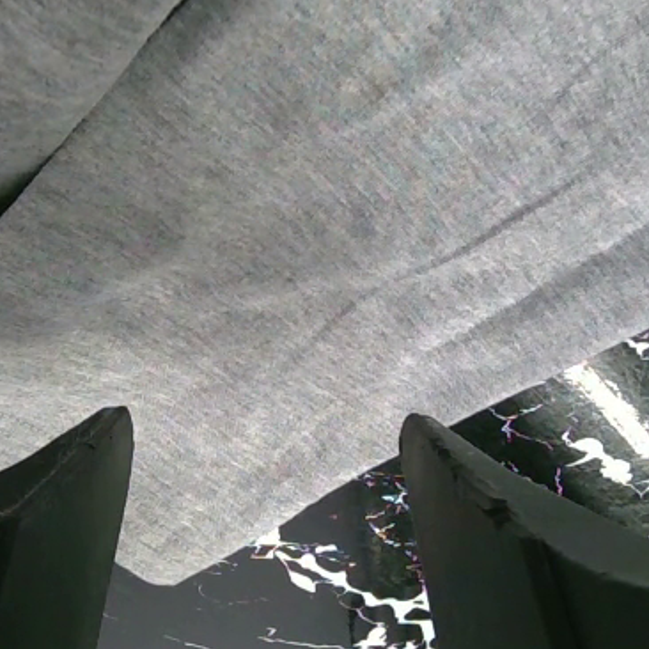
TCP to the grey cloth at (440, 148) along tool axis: 4.3 centimeters
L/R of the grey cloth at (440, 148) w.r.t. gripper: right
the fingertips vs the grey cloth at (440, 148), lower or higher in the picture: lower
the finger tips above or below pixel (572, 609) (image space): above
